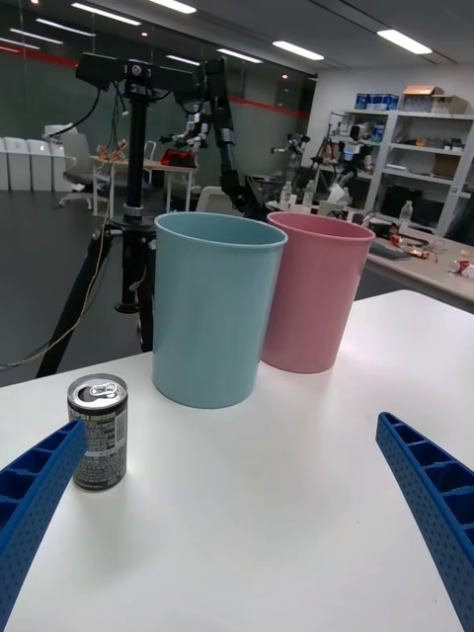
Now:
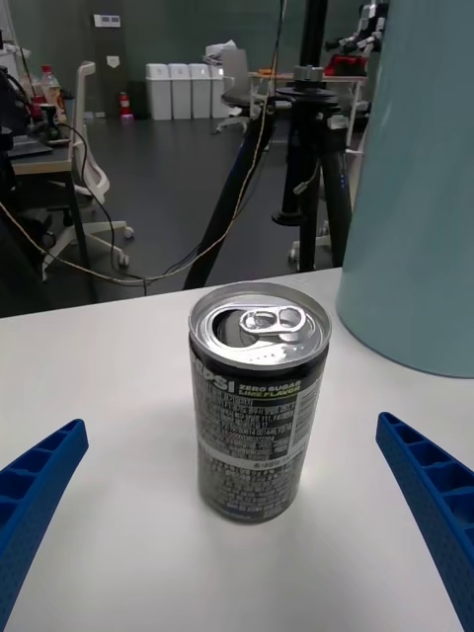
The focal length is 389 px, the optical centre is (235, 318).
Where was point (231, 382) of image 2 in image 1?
[87, 416]
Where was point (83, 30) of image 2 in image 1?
out of view
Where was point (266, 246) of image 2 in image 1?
[115, 318]
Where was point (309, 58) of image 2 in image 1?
[133, 201]
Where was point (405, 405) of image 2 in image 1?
[184, 425]
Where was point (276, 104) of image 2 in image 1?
[111, 231]
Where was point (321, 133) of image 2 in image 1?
[145, 251]
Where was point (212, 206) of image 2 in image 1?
[59, 281]
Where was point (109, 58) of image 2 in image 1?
out of view
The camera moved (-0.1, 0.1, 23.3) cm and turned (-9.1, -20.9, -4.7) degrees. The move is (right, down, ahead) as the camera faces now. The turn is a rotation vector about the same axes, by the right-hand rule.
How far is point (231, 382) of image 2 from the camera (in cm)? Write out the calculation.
Match in image 1: (87, 416)
Lens distortion: small
Without the rotation = (87, 416) rotated by (9.1, 20.9, 4.7) degrees = (233, 342)
Disparity in y = 342 - 382 = -40 px
Pixels from centre = 342 - 318 = 24 px
Depth = (focal length * move down - pixels from centre * move ahead) / disparity = (389 * 0.1 - 24 * 23.3) / (-40) = (38.9 - 559.2) / (-40) = -520.3 / (-40) = 13.0 cm
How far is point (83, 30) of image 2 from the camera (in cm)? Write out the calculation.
Match in image 1: out of view, so can't triangulate
Depth ≈ 499.8 cm
